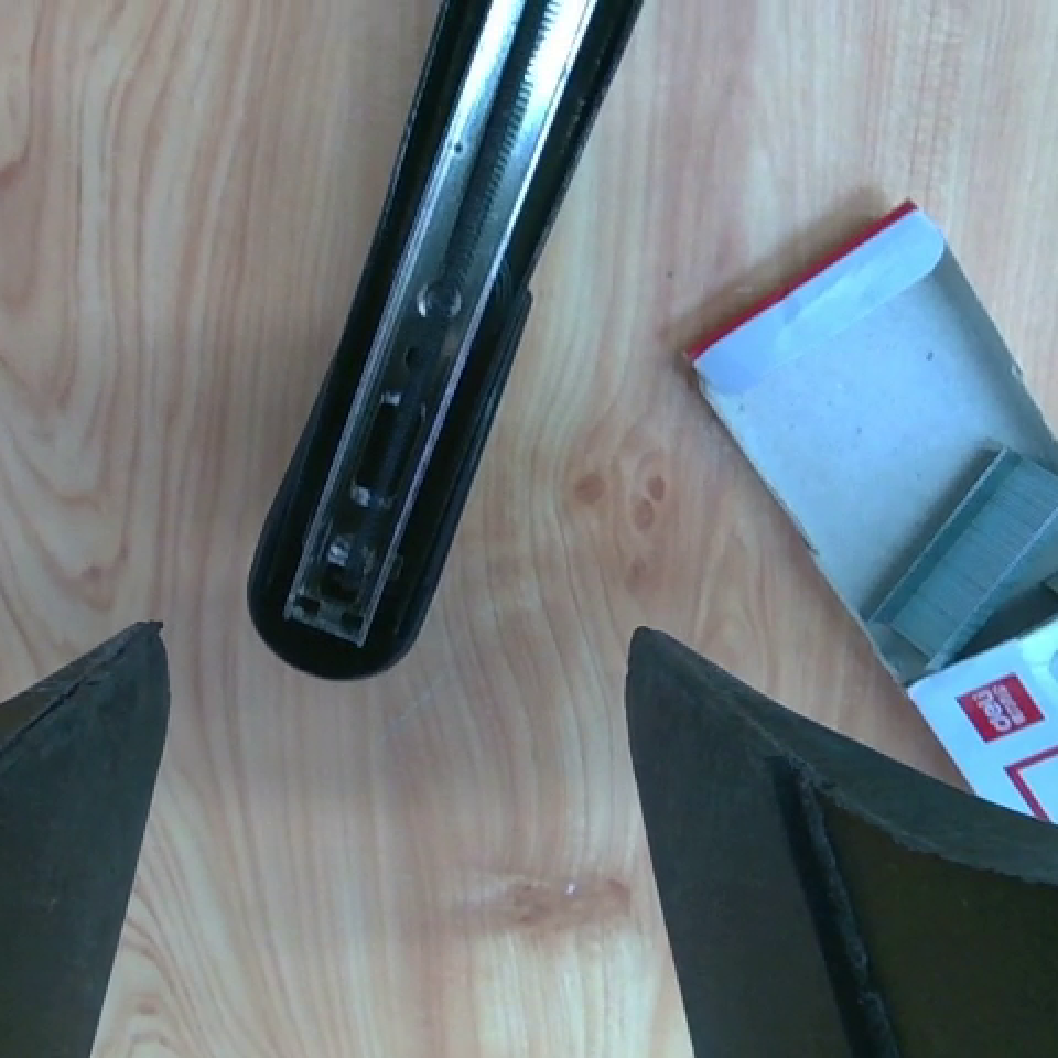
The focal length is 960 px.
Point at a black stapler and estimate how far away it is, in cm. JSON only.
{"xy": [521, 54], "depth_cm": 11.8}
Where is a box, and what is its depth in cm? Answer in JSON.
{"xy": [865, 391], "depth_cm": 15.4}
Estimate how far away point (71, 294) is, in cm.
15.9
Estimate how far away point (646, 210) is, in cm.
14.8
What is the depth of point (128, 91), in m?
0.15
